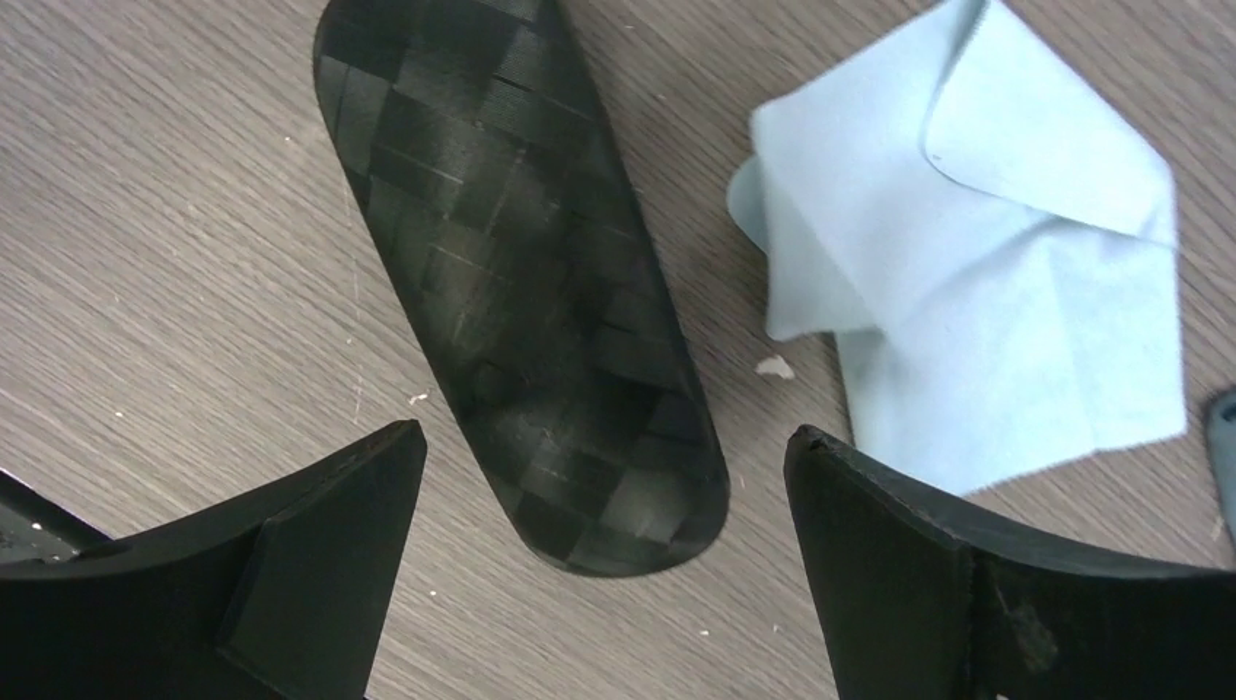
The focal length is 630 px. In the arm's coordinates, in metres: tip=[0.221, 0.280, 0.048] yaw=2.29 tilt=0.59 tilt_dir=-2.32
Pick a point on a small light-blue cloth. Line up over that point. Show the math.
Small light-blue cloth: pixel (955, 196)
Spot straight below the gripper: (597, 434)
Error right in the image ≈ 0.088 m
Error up in the image ≈ 0.055 m
Image right, in the arm's axes = (cos(yaw), sin(yaw)) = (cos(2.29), sin(2.29)) = (-0.659, 0.752)
Image up, in the arm's axes = (-sin(yaw), cos(yaw)) = (-0.752, -0.659)
Move = error right * image right + error up * image up = 0.088 * (-0.659, 0.752) + 0.055 * (-0.752, -0.659) = (-0.099, 0.030) m
New position = tip + move = (0.221, 0.280) + (-0.099, 0.030) = (0.122, 0.310) m
Distance to move = sqrt((-0.099)^2 + 0.030^2) = 0.103 m
Lined up to begin with (within 0.02 m)? 0.103 >= 0.02, so no
